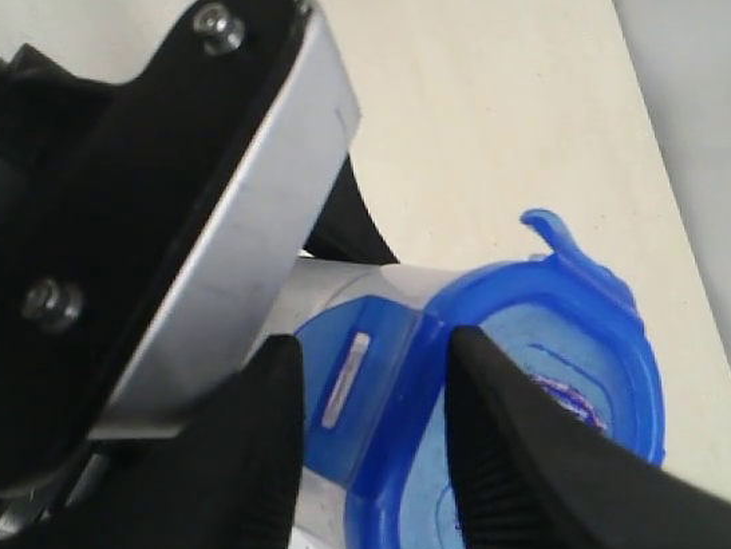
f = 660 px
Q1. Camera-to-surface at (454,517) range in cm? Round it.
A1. roughly 13 cm

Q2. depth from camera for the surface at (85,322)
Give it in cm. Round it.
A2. roughly 9 cm

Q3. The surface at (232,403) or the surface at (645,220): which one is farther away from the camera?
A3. the surface at (645,220)

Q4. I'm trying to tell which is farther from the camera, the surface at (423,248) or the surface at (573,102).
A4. the surface at (573,102)

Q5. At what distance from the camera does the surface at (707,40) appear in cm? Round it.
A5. roughly 42 cm

